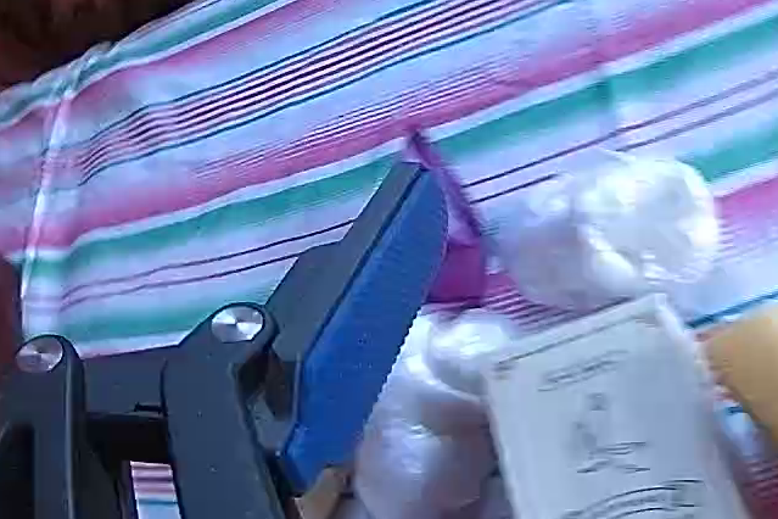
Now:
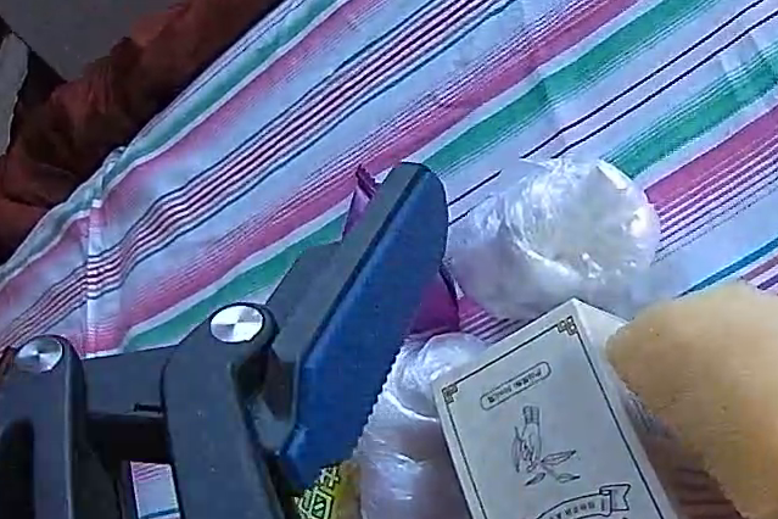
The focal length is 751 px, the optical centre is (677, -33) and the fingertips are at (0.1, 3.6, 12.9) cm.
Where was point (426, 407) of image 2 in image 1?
[461, 381]
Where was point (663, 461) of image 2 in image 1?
[736, 460]
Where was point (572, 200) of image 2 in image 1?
[652, 196]
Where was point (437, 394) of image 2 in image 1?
[485, 369]
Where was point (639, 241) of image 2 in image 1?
[698, 251]
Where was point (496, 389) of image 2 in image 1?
[559, 371]
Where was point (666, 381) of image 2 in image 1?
[771, 380]
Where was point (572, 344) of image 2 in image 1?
[652, 335]
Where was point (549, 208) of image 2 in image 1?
[627, 201]
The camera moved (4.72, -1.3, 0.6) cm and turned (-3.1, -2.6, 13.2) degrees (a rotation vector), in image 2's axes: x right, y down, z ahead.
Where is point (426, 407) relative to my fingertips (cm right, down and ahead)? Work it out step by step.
In image 1: (461, 381)
Lens distortion: too large to triangulate
Estimated depth ≈ 18.8 cm
Right of the camera ≈ -7.5 cm
Down from the camera ≈ 13.2 cm
From the fingertips = (right, down, depth) - fingertips = (-7.5, 13.2, 18.8) - (0.1, 3.6, 12.9) = (-7.6, 9.6, 5.9) cm
Between the fingers? no
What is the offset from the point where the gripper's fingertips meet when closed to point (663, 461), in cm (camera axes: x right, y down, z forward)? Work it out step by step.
In image 1: (736, 460)
Lens distortion: too large to triangulate
Estimated depth ≈ 14.0 cm
Right of the camera ≈ -0.3 cm
Down from the camera ≈ 10.9 cm
From the fingertips = (right, down, depth) - fingertips = (-0.3, 10.9, 14.0) - (0.1, 3.6, 12.9) = (-0.4, 7.3, 1.1) cm
Between the fingers? no
